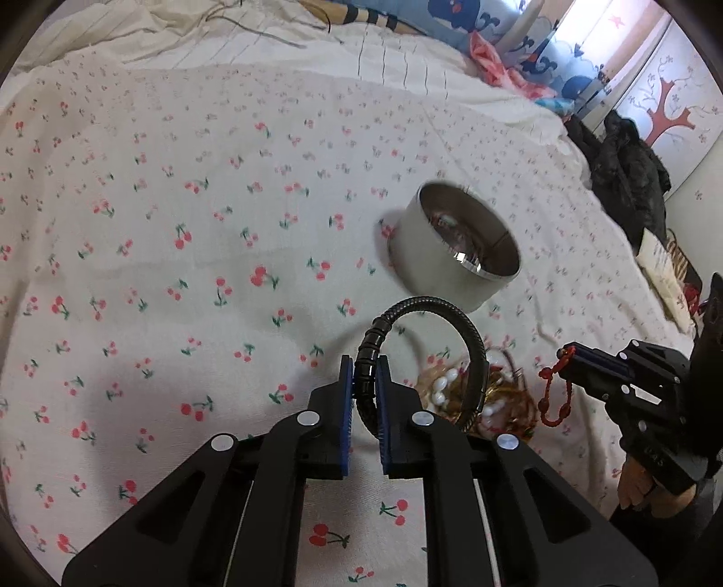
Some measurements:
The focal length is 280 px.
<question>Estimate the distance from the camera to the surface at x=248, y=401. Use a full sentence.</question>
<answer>The z-distance from the camera to the surface at x=248, y=401 is 12.8 cm.</answer>
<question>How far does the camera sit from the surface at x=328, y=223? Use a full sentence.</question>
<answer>The depth of the surface at x=328, y=223 is 19.5 cm.</answer>
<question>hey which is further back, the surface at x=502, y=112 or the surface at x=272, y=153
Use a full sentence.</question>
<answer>Comparing how far the surface at x=502, y=112 and the surface at x=272, y=153 are from the camera, the farther is the surface at x=502, y=112.</answer>
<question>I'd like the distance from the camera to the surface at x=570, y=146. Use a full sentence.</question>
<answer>Measured from the camera, the surface at x=570, y=146 is 65.4 cm away.</answer>
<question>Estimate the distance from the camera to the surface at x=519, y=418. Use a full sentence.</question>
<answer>The depth of the surface at x=519, y=418 is 17.1 cm.</answer>
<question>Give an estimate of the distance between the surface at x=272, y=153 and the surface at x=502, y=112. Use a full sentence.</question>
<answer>The actual distance between the surface at x=272, y=153 and the surface at x=502, y=112 is close to 67.5 cm.</answer>
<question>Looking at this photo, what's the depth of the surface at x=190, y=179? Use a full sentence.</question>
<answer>In camera coordinates, the surface at x=190, y=179 has a depth of 16.8 cm.</answer>
